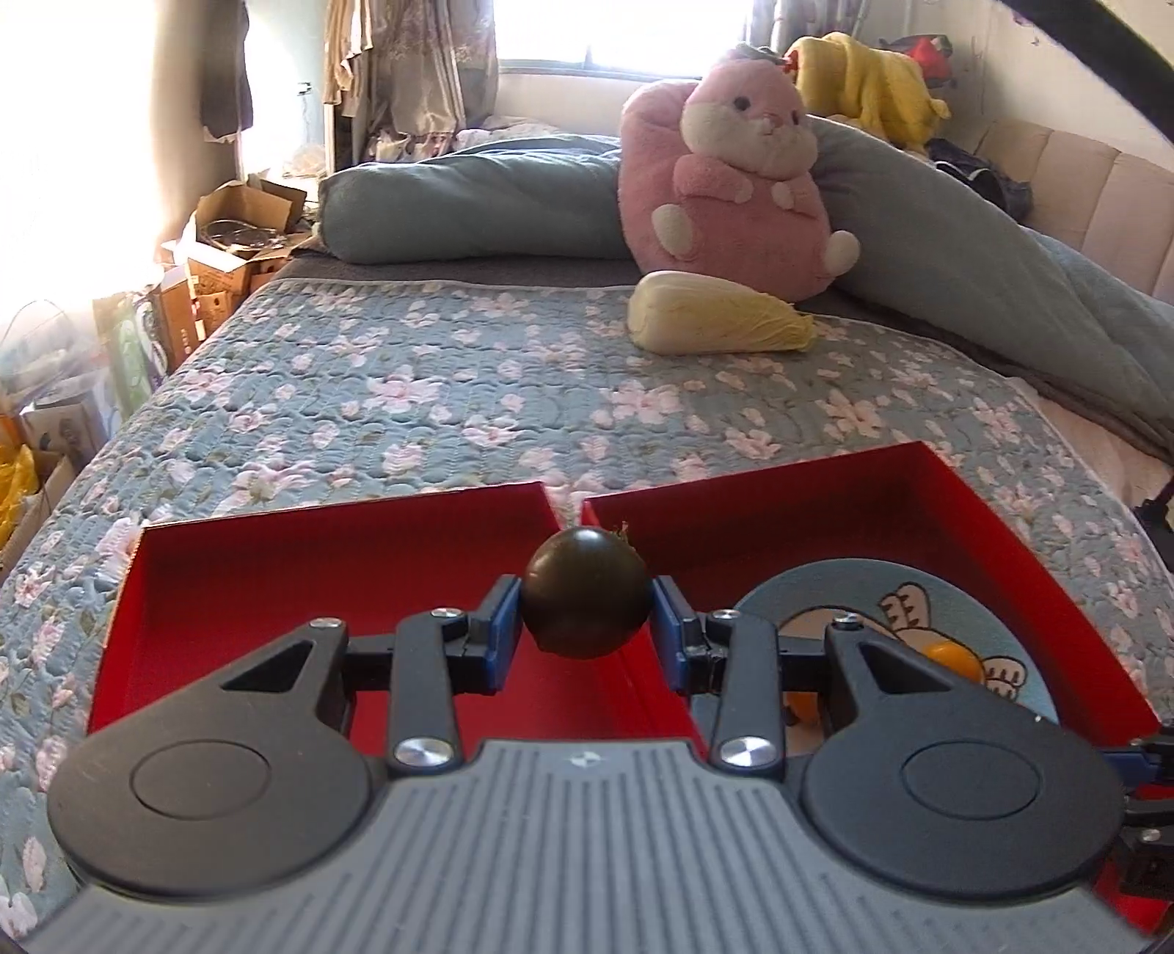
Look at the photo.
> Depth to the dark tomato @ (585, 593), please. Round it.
Somewhere near 13 centimetres.
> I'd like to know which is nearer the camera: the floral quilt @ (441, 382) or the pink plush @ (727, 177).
The floral quilt is the nearer one.
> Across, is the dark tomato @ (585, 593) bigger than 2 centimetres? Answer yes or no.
yes
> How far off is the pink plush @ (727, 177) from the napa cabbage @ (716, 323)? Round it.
Roughly 23 centimetres.
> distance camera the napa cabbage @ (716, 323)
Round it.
Somewhere near 51 centimetres.
